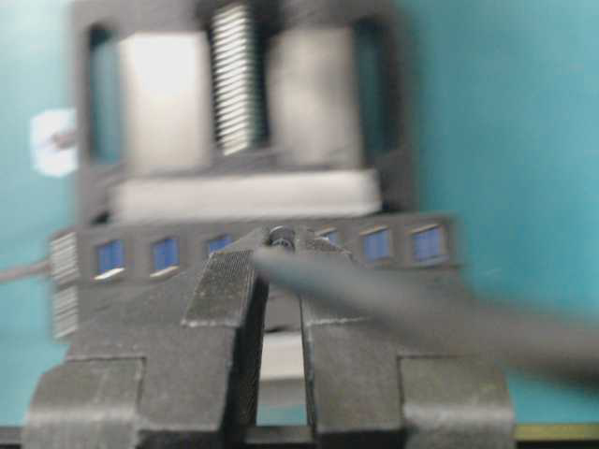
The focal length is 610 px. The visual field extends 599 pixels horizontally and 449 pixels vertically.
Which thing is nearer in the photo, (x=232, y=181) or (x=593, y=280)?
(x=232, y=181)

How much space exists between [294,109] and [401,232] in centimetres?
7.4

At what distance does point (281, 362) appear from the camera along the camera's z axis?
0.234m

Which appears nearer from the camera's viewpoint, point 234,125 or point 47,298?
point 234,125

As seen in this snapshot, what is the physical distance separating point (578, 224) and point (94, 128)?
0.783ft

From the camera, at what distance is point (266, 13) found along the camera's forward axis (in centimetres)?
26.5

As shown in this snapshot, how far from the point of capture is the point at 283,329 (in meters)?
0.235

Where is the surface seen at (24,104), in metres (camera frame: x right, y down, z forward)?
(-0.129, -0.061, 0.289)

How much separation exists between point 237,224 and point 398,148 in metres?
0.097

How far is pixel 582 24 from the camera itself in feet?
0.998

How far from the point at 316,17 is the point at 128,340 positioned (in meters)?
0.215

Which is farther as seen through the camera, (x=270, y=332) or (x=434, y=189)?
(x=434, y=189)

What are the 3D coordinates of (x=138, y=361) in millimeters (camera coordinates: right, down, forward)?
(-22, 18, 85)

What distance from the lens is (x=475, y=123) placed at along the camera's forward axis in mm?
299

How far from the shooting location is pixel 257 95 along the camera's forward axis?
25.5cm

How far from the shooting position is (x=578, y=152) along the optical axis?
0.987 feet

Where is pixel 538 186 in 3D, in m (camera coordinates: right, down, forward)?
(0.119, -0.023, 0.299)

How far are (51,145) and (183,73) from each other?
7.7 centimetres

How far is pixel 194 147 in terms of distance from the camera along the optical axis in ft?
0.864

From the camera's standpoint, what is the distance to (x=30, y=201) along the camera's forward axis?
0.287 metres

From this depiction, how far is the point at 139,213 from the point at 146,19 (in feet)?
0.301
